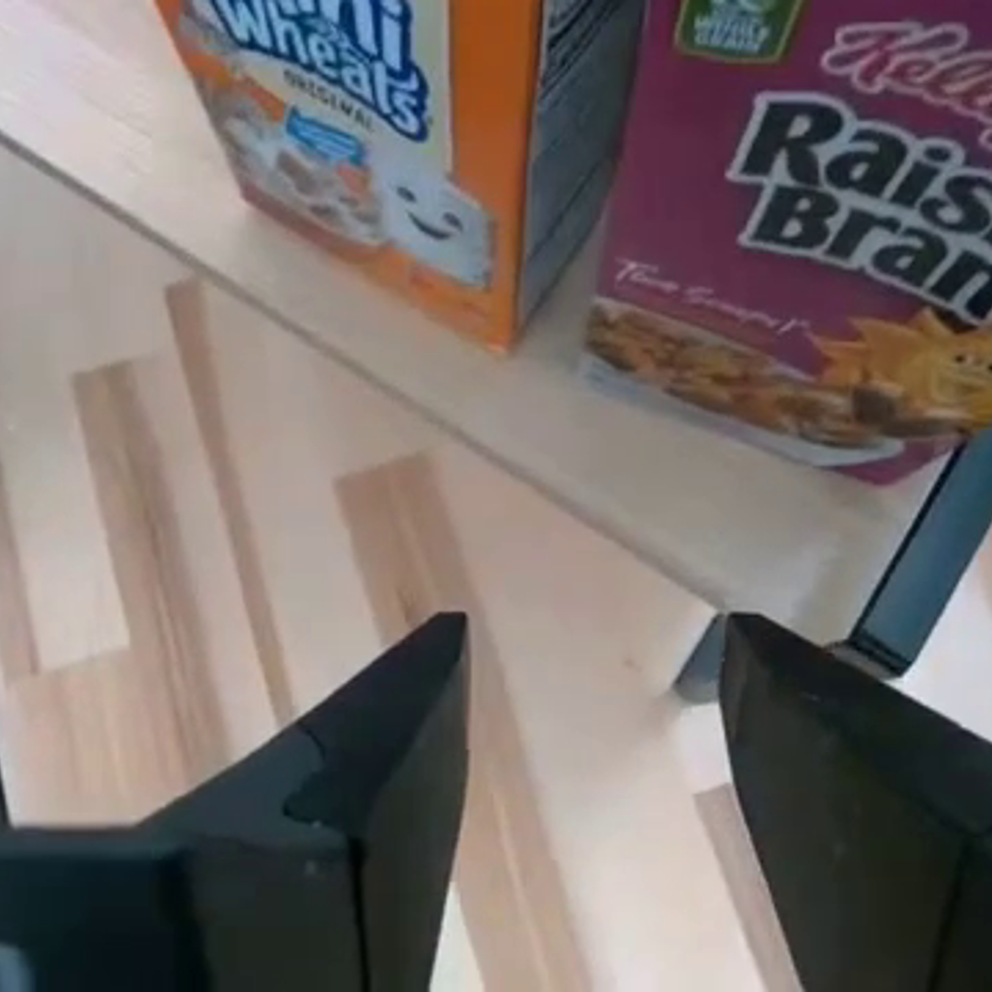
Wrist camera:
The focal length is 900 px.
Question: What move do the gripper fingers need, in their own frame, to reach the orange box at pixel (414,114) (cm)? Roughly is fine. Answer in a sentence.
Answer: The displacement from the fingertips to the orange box at pixel (414,114) in the end-effector frame is 3cm to the left, 6cm up and 5cm forward.

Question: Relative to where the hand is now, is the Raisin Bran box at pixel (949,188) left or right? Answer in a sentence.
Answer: The lateral correction needed for the Raisin Bran box at pixel (949,188) is to the right.

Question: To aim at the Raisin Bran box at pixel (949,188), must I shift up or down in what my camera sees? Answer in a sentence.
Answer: In the camera picture, the vertical way to aim at the Raisin Bran box at pixel (949,188) is up.

